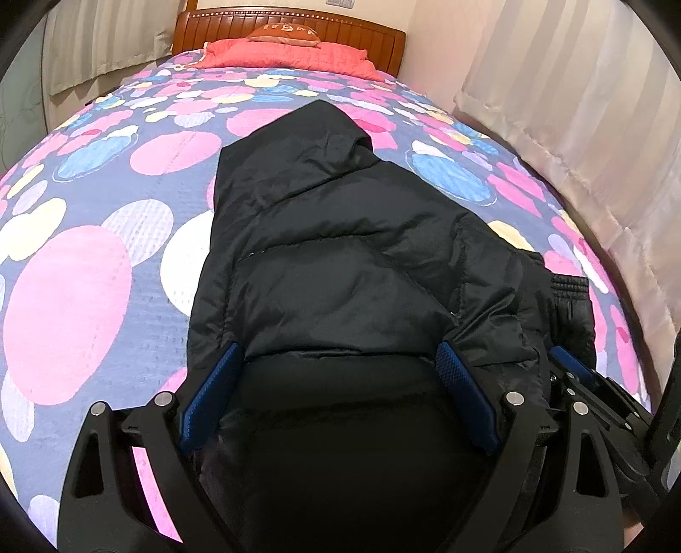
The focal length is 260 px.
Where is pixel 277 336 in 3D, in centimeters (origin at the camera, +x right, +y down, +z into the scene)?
(-2.6, 2.5, 10.3)

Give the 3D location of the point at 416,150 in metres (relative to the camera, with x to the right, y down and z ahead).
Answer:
(0.132, -0.220, 0.415)

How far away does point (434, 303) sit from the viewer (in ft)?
0.367

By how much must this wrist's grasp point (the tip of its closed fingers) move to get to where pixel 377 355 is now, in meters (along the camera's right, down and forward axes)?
(0.015, -0.001, -0.027)

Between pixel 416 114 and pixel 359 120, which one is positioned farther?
pixel 416 114

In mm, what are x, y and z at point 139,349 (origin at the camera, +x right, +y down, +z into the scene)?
(-131, 48, 127)

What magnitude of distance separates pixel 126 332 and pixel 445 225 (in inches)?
8.17

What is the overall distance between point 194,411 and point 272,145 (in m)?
0.145

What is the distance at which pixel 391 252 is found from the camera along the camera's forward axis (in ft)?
0.393

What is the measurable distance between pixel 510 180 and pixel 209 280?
0.610m

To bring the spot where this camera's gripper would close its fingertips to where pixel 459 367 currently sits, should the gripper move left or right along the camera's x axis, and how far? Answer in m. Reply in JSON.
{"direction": "right", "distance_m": 0.044}

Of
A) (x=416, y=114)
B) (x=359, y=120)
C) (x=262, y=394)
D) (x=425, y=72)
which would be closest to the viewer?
(x=262, y=394)

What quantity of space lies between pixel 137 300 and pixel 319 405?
153 millimetres

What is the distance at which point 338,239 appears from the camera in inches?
4.71

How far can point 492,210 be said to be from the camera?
1.098 feet

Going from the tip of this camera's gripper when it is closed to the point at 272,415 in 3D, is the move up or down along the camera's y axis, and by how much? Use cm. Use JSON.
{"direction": "down", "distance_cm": 2.1}

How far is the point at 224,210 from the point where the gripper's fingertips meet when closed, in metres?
0.097

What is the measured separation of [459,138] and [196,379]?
75.4cm

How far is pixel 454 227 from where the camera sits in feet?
0.403

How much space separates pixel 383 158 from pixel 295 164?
0.264 m

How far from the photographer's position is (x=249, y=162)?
0.142 meters

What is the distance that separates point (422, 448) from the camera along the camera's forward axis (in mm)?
78

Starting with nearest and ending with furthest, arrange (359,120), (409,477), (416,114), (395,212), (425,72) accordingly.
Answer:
(409,477), (395,212), (359,120), (416,114), (425,72)

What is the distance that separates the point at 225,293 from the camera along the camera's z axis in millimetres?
116

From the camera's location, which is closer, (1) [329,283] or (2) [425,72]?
(1) [329,283]

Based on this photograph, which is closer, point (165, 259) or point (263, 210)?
point (263, 210)

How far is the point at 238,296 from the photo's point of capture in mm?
112
